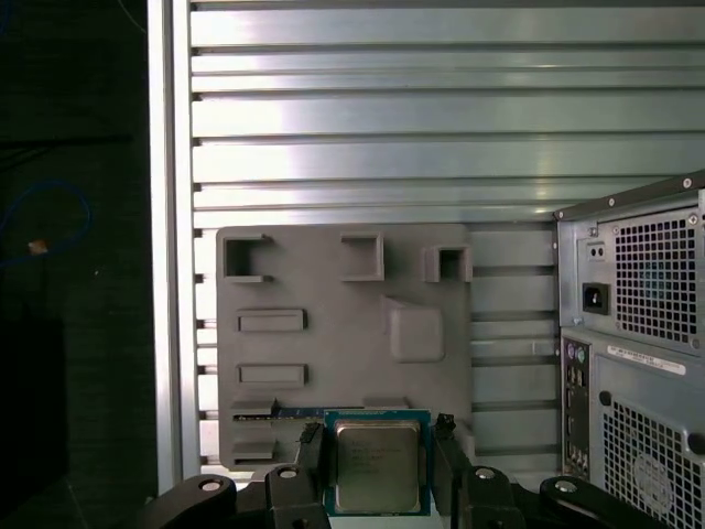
What is the depth value of the computer case located at (639, 331) in centimetres? Just the number. Answer: 29.4
Give the range difference of the spot at pixel (161, 299) relative to the cpu located at (379, 467). Report lengths in centimetres. Just the number. Answer: 24.1
How far into the scene is the spot at pixel (342, 433), counting from the camera in centimetres? Just the number. Answer: 14.2
What depth would a depth sensor at the camera report for the grey tray located at (329, 287) in centimetres? Just the number. Answer: 37.6
What depth does the camera see the spot at pixel (252, 108) at in centimetres? Just the number. Answer: 38.3
Measure the straight-line distance from the grey tray located at (329, 287) to the cpu located at (379, 467). Report lengths in centimetres. Just the number. Answer: 24.3
